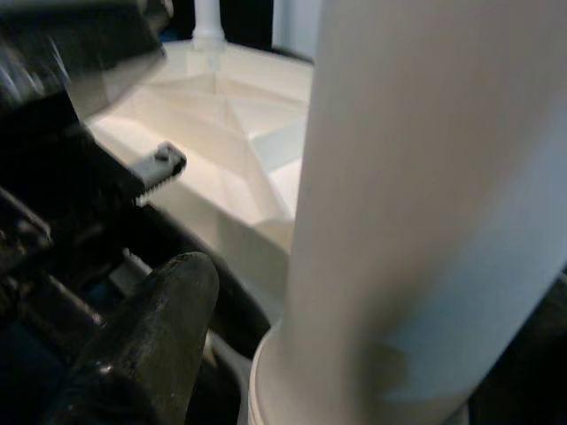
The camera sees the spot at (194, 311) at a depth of 8 cm.
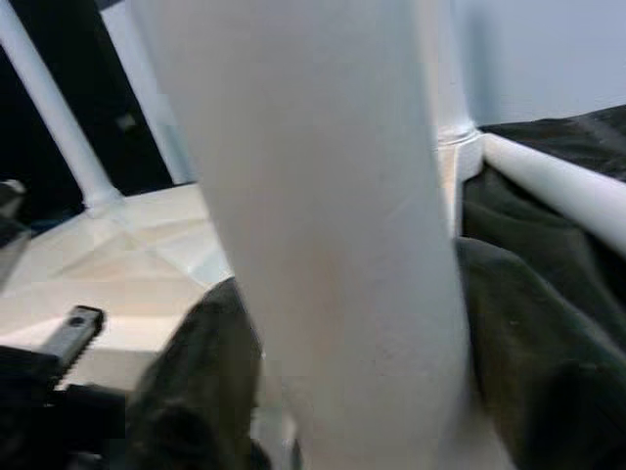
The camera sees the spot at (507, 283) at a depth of 6 cm.
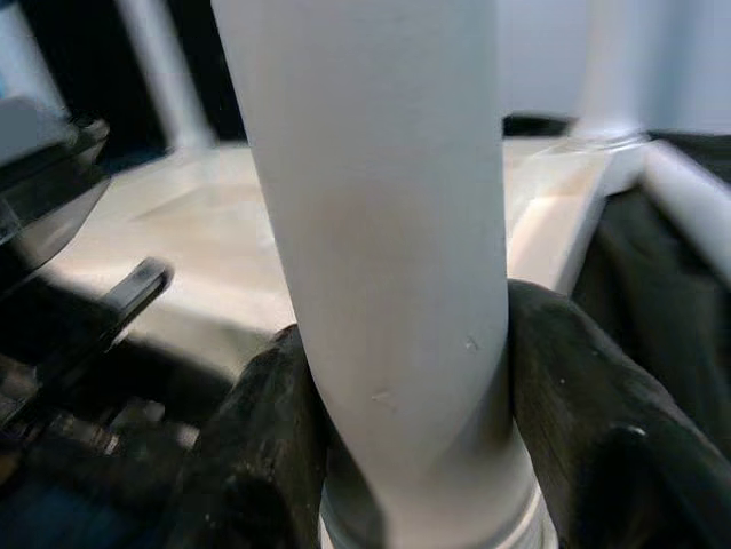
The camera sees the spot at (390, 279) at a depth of 6 cm.
